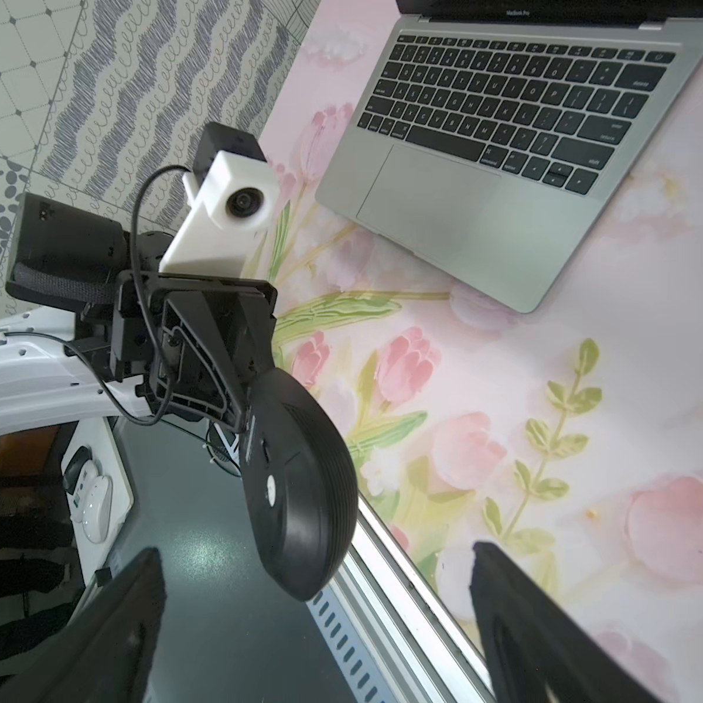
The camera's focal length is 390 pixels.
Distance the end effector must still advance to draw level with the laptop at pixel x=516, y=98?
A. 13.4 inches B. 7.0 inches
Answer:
A
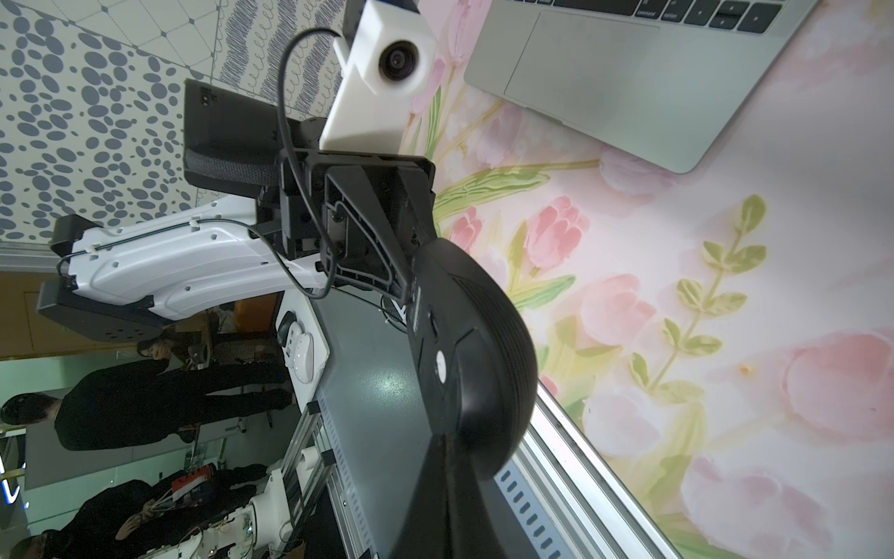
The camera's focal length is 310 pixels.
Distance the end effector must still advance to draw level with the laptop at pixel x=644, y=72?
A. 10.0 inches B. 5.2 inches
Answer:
A
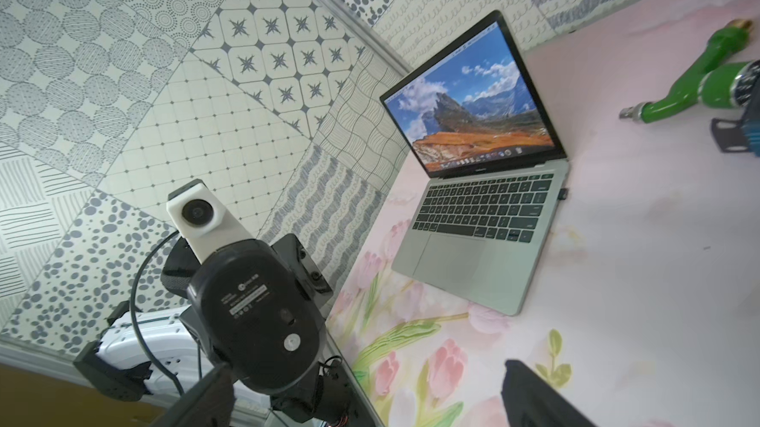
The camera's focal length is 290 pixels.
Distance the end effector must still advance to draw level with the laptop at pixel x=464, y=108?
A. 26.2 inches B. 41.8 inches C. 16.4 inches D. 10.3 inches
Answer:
C
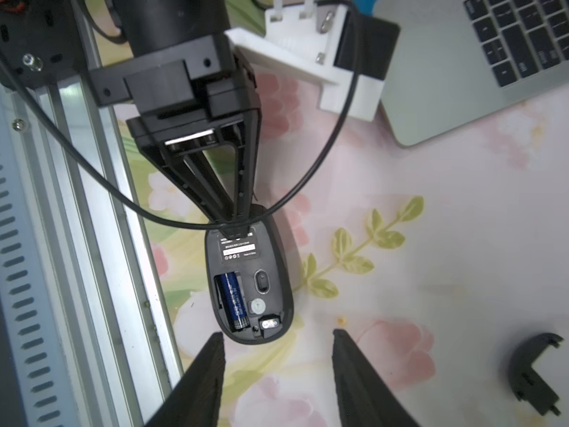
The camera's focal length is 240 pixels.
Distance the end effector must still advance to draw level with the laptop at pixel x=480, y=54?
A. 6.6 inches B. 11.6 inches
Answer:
A
